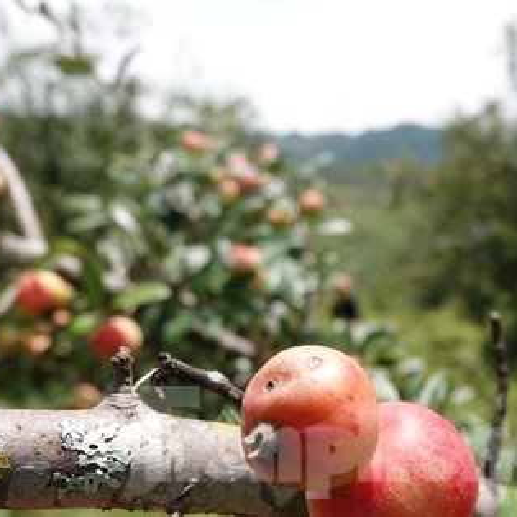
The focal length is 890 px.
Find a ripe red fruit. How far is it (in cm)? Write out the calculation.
Location: (309, 419)
Edge pixels: (297, 488), (322, 347)
Apparent span = sqrt((322 - 297)**2 + (488 - 347)**2) = 143 px
Real span ~ 4.8 cm
Depth = focal length * real span / apparent span = 890 * 4.8 / 143 = 29.9 cm
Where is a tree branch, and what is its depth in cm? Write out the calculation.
Location: (499, 398)
Edge pixels: (493, 478), (499, 314)
Apparent span = sqrt((499 - 493)**2 + (478 - 314)**2) = 164 px
Real span ~ 6.4 cm
Depth = focal length * real span / apparent span = 890 * 6.4 / 164 = 34.7 cm
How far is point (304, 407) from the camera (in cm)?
29.5
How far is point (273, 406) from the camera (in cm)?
29.5
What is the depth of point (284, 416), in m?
0.29
